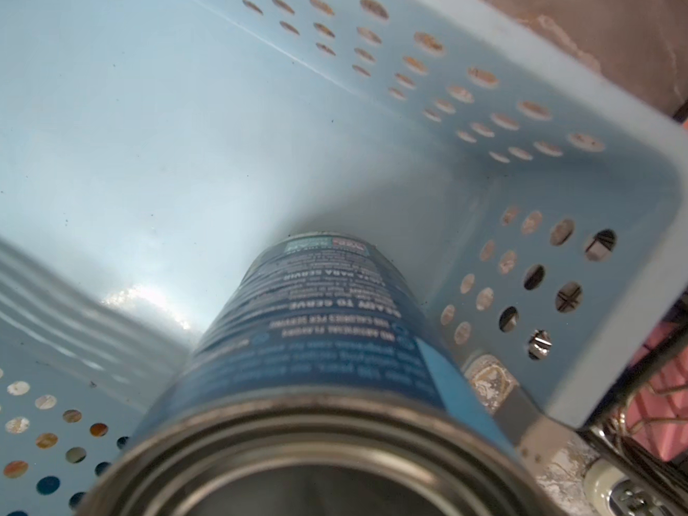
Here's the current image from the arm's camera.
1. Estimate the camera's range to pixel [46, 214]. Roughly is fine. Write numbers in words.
seventeen centimetres
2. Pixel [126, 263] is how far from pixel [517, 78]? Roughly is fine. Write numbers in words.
eighteen centimetres
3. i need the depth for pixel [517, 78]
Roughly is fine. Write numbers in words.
eight centimetres
